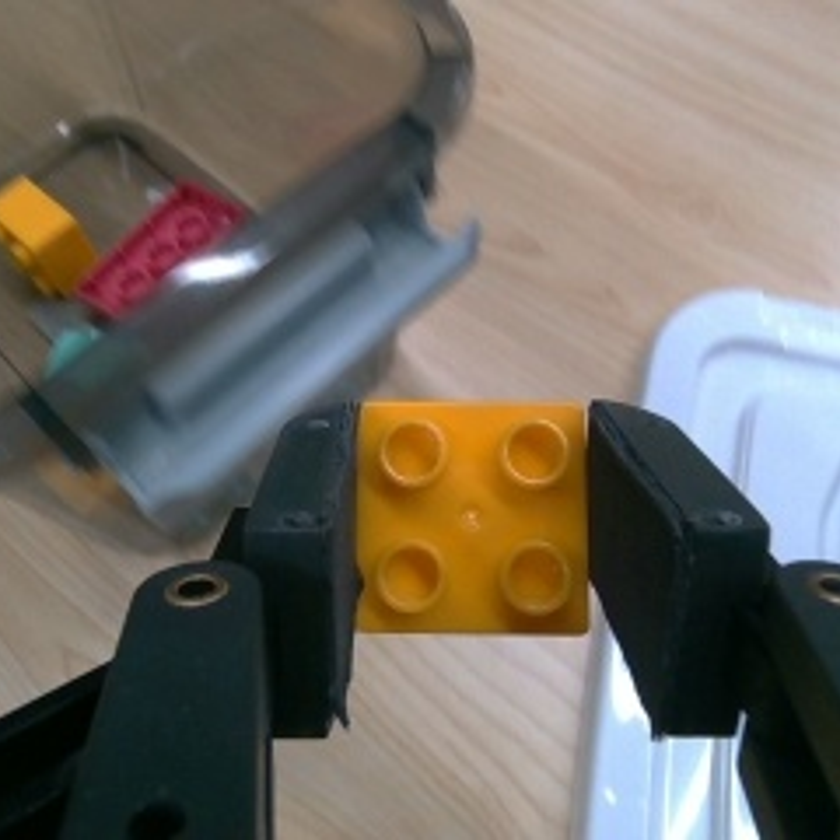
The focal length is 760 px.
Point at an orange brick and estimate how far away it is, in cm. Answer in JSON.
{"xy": [474, 516], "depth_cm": 9.8}
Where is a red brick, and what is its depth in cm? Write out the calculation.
Pixel: (162, 250)
Opposite edges: (98, 309), (217, 196)
Apparent size = sqrt((217 - 98)**2 + (309 - 196)**2) = 164 px
Physical size ~ 6.4 cm
Depth = focal length * physical size / apparent size = 760 * 6.4 / 164 = 29.7 cm
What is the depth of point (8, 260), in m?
0.31
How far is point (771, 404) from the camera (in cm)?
26.2
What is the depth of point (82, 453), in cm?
14.3
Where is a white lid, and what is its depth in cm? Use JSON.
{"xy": [792, 491], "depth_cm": 24.7}
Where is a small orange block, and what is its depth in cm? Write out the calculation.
Pixel: (36, 225)
Opposite edges: (11, 261), (65, 211)
Apparent size = sqrt((65 - 11)**2 + (261 - 211)**2) = 74 px
Physical size ~ 2.7 cm
Depth = focal length * physical size / apparent size = 760 * 2.7 / 74 = 27.7 cm
